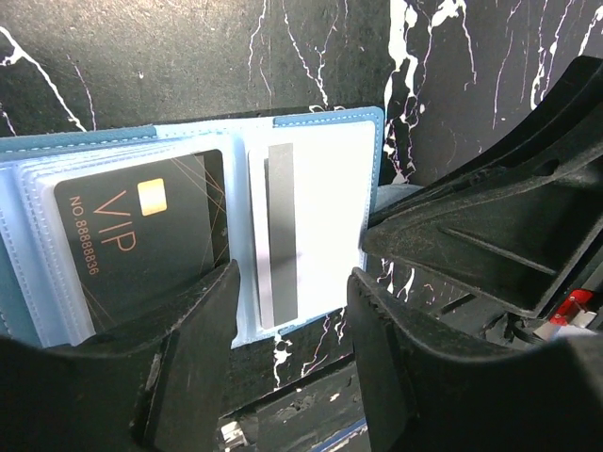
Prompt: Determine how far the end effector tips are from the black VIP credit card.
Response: 2.3 in.

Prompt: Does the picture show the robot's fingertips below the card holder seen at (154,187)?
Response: Yes.

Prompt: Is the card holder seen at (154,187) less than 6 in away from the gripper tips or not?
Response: Yes.

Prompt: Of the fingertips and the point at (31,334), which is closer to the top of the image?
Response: The fingertips.

